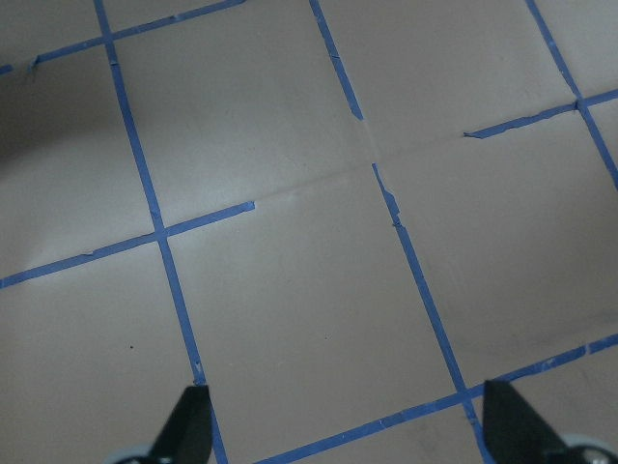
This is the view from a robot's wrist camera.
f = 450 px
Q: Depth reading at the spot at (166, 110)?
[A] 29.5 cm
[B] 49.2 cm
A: [B] 49.2 cm
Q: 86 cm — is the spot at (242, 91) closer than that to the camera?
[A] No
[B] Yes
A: [B] Yes
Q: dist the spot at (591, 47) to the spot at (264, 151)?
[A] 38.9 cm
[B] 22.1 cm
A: [A] 38.9 cm
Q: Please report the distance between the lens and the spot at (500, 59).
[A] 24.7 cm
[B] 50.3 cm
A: [B] 50.3 cm
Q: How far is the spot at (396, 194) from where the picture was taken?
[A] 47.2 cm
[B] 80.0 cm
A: [A] 47.2 cm
